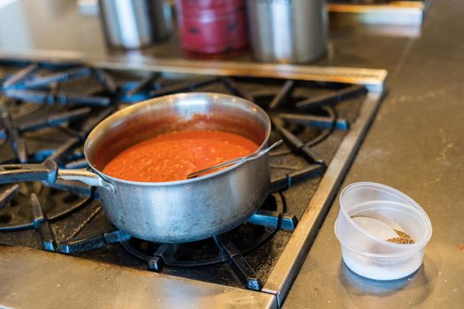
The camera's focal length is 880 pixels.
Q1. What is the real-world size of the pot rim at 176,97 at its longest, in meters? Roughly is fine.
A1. ~0.23 meters

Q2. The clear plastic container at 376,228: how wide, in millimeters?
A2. ~113 millimeters

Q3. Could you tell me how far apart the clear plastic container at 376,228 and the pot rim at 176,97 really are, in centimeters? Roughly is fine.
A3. ~31 centimeters

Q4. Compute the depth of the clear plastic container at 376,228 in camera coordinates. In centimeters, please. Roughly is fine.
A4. ~96 centimeters

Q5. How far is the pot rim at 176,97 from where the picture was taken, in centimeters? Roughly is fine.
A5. ~110 centimeters

